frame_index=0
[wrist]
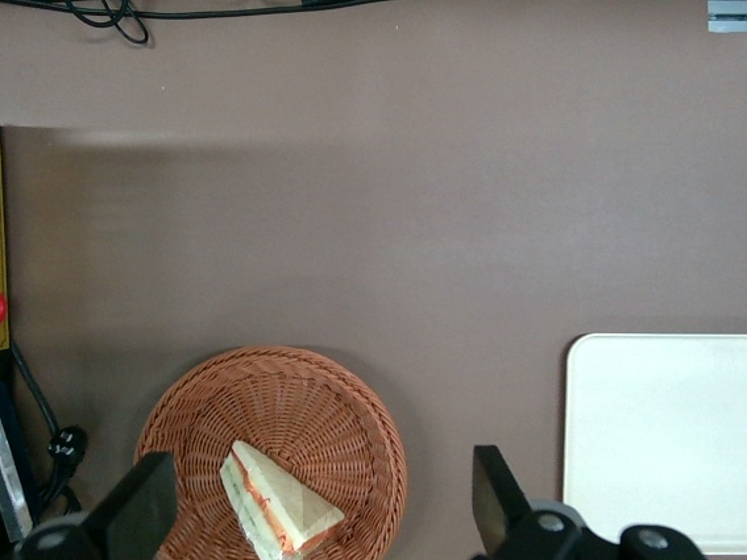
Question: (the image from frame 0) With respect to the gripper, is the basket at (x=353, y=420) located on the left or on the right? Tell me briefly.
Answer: I'd say left.

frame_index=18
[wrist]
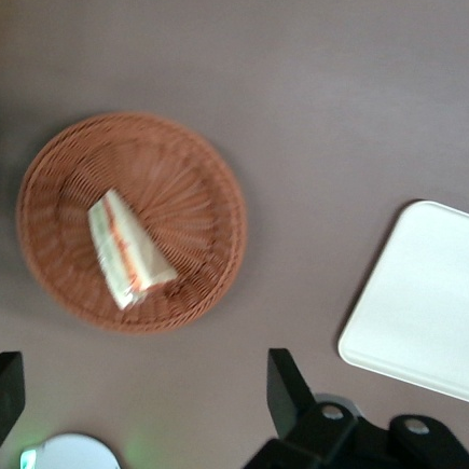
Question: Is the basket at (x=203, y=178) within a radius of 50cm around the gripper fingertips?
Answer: yes

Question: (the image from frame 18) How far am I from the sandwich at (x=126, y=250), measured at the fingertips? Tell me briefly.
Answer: The sandwich at (x=126, y=250) is 34.6cm away.

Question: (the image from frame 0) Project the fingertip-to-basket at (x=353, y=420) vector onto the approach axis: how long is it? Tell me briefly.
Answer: Around 39.9cm to go.

